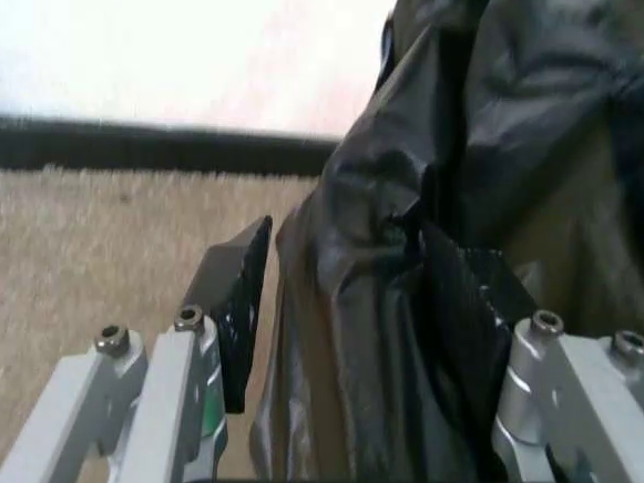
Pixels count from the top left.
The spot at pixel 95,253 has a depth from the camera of 36 cm.
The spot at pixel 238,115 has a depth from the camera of 41 cm.
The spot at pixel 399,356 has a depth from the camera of 10 cm.
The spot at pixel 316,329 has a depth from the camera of 11 cm.
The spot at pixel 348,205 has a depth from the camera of 12 cm.
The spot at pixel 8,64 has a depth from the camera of 31 cm.
